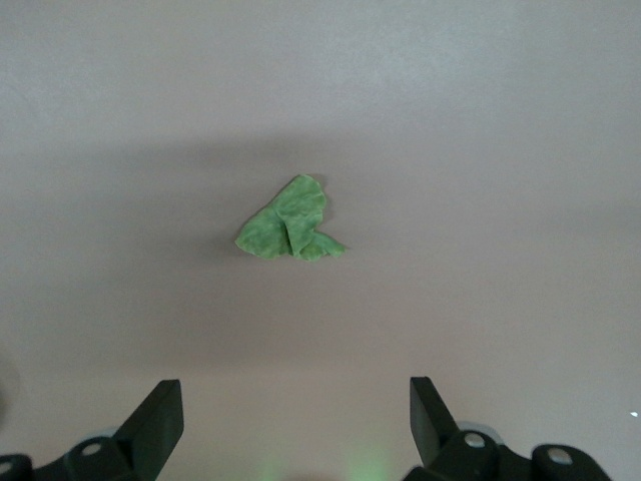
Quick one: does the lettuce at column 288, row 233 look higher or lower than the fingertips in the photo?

Higher

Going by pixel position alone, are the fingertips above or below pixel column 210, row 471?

Above

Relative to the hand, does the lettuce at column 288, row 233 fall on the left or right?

Left!

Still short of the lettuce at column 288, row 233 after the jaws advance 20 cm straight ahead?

yes

